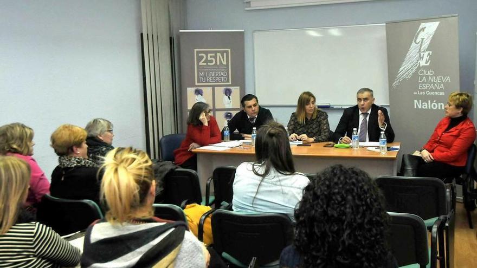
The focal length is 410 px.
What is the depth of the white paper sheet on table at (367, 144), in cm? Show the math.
Edge pixels: (358, 144), (379, 143)
Physical size ≈ 21.5 cm
Apparent size = sqrt((379 - 358)^2 + (144 - 143)^2) = 21 px
Depth = focal length * physical size / apparent size = 410 * 21.5 / 21 = 419.8 cm
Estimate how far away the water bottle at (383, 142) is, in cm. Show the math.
Edge pixels: (382, 130), (383, 154)
Physical size ≈ 21.9 cm
Apparent size = sqrt((383 - 382)^2 + (154 - 130)^2) = 24 px
Depth = focal length * physical size / apparent size = 410 * 21.9 / 24 = 374.1 cm
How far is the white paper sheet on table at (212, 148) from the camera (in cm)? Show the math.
Edge pixels: (198, 148), (231, 148)
Physical size ≈ 35.0 cm
Apparent size = 231 - 198 = 33 px
Depth = focal length * physical size / apparent size = 410 * 35.0 / 33 = 434.8 cm
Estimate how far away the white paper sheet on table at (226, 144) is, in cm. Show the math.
Edge pixels: (209, 145), (242, 142)
Physical size ≈ 37.3 cm
Apparent size = sqrt((242 - 209)^2 + (145 - 142)^2) = 33 px
Depth = focal length * physical size / apparent size = 410 * 37.3 / 33 = 463.4 cm
